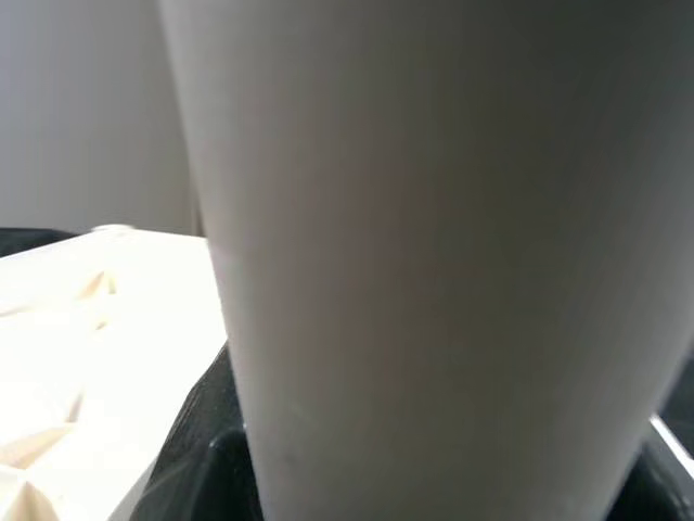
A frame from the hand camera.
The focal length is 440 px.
how far away is pixel (467, 161) from the camera in this shot
(in cm) Round it. Leave out the unit.
4
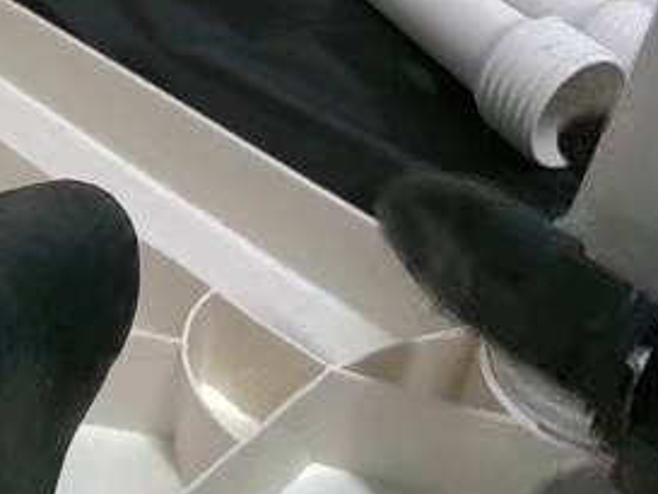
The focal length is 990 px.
how far away is pixel (165, 136) from the camera in this shot
(in cm) Round it. Leave out the unit.
28
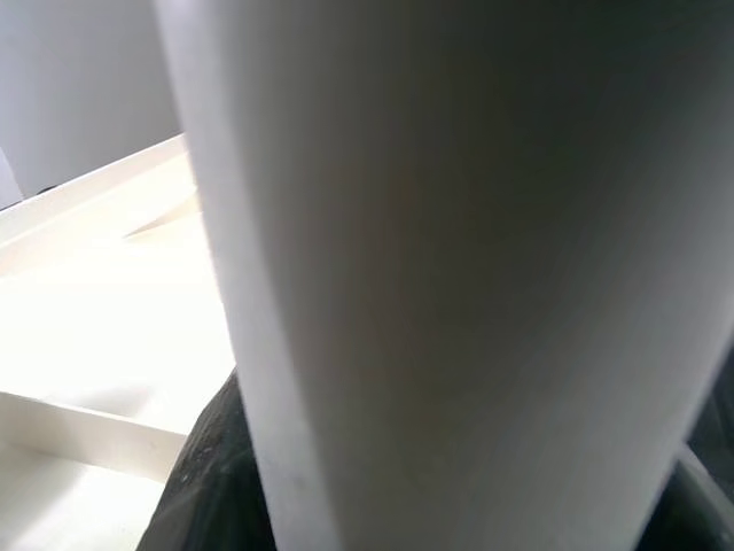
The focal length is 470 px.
how far away is pixel (265, 490) from the camera in this shot
(in cm) Round it. Leave out the unit.
7
